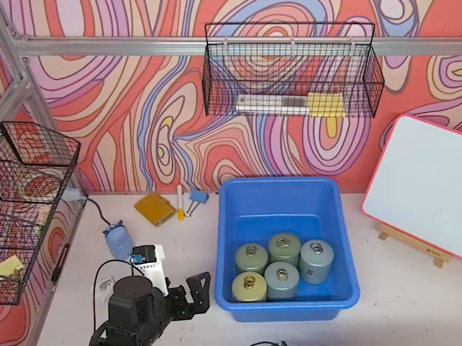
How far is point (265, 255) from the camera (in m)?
0.982
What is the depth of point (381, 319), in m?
0.961
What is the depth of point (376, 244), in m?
1.111
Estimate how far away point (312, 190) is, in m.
1.078
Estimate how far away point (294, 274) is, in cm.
94.1
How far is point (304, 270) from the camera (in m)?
0.983
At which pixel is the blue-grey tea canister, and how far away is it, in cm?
(281, 278), 92.7 cm
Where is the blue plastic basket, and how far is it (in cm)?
(250, 211), 114.8 cm
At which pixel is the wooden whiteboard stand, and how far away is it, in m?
(385, 232), 1.080 m
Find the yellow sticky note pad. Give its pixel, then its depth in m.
(157, 210), 1.175 m
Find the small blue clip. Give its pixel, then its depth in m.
(197, 196), 1.214 m
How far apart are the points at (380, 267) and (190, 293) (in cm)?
54.2
